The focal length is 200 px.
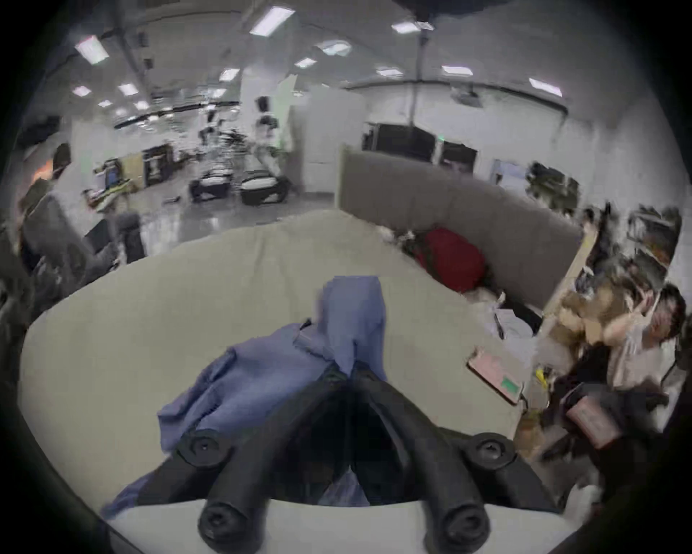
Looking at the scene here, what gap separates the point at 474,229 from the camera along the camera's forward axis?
0.60 m

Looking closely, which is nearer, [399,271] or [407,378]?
[407,378]

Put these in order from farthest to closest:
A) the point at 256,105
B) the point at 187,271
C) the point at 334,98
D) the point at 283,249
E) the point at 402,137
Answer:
the point at 402,137 → the point at 334,98 → the point at 256,105 → the point at 283,249 → the point at 187,271

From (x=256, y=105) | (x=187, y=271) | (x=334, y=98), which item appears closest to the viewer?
(x=187, y=271)

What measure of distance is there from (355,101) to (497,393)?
3560mm

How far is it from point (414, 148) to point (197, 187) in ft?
12.83

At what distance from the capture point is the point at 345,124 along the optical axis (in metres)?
2.56

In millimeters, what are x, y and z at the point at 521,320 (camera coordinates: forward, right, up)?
(498, 569, -139)

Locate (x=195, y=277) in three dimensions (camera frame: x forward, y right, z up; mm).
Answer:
(532, -474, 1)

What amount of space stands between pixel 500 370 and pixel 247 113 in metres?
5.96

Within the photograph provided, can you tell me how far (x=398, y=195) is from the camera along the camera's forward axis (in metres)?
0.79

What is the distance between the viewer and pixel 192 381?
0.29m

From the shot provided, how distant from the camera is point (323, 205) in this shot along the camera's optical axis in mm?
2767

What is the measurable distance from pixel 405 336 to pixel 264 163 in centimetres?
289.2

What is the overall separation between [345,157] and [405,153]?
3.16 meters

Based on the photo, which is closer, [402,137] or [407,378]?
[407,378]

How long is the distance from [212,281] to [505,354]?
2.788ft

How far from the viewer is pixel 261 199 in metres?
2.48

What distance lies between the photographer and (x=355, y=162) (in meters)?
0.88

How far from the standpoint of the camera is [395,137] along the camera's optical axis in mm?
3320

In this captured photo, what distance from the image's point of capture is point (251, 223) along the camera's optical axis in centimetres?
206.7

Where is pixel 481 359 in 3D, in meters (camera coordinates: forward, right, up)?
(0.399, 0.324, -0.195)

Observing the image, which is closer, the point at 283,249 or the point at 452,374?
the point at 452,374
